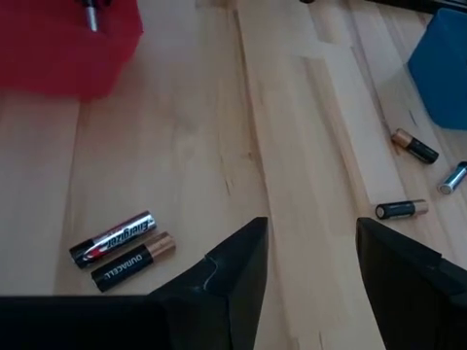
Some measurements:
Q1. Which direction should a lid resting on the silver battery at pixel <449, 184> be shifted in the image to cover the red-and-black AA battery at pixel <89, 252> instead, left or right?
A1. left

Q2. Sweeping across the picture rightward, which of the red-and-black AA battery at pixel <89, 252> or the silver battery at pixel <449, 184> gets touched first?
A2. the red-and-black AA battery

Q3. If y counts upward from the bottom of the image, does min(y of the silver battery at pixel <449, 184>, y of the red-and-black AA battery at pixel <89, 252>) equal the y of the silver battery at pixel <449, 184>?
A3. no

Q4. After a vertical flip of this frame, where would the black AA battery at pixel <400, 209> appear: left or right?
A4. right

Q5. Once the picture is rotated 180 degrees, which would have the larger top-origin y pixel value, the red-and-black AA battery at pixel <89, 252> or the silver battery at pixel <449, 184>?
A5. the silver battery

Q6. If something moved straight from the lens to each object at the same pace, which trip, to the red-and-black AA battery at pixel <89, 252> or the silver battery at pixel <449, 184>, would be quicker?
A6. the red-and-black AA battery

